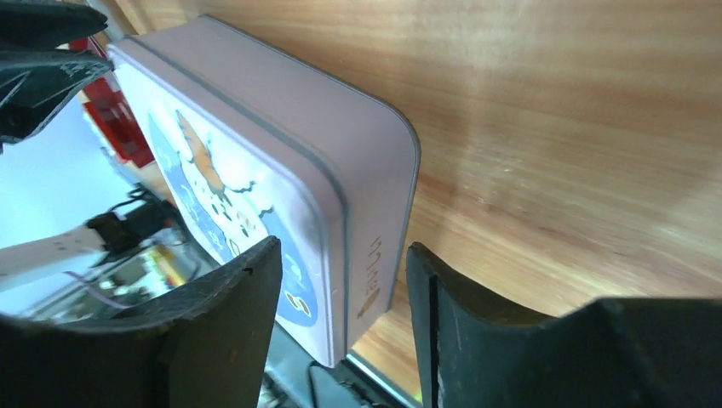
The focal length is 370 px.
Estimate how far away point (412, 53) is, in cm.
13.9
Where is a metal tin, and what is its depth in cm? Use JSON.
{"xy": [287, 153], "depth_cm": 13.7}
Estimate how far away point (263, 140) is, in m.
0.14
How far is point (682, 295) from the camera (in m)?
0.12
